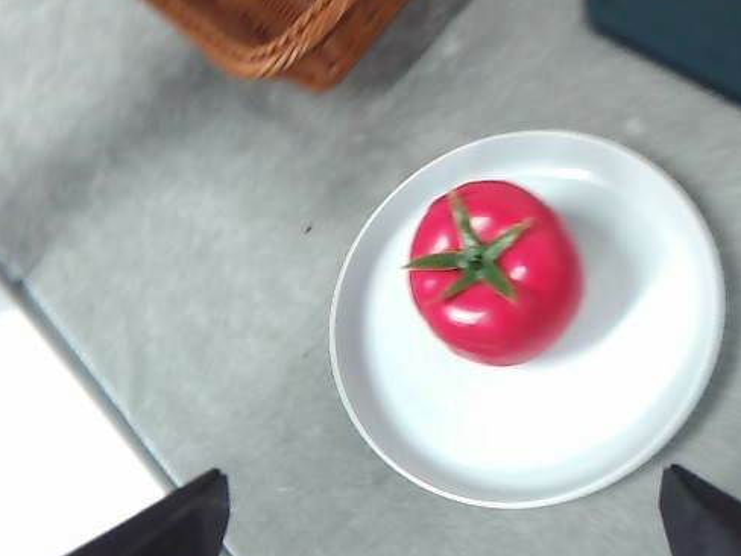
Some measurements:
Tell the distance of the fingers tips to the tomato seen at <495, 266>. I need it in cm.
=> Roughly 16.4 cm.
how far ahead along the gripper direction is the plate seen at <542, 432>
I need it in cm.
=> About 16.9 cm, forward only.
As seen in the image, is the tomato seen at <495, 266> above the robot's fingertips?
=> Yes.
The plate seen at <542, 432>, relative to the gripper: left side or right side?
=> Looks like right.
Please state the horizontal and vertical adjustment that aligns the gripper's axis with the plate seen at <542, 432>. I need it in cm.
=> It's 4.4 cm to the right and 8.7 cm down.
